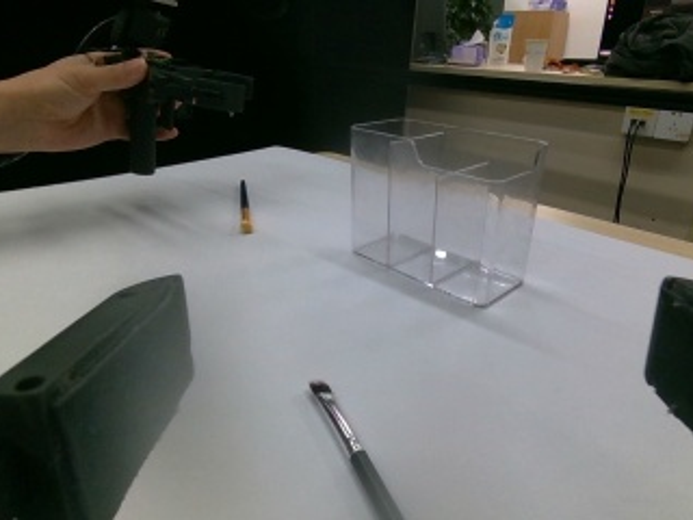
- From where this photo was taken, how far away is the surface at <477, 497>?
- Approx. 6.9 in.
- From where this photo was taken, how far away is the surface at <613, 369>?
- Approx. 9.5 in.
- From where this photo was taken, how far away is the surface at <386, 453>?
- Approx. 7.8 in.
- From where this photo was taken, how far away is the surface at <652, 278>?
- Approx. 13.2 in.
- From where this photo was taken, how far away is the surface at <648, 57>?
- Approx. 47.2 in.
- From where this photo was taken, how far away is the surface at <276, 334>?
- Approx. 11.0 in.
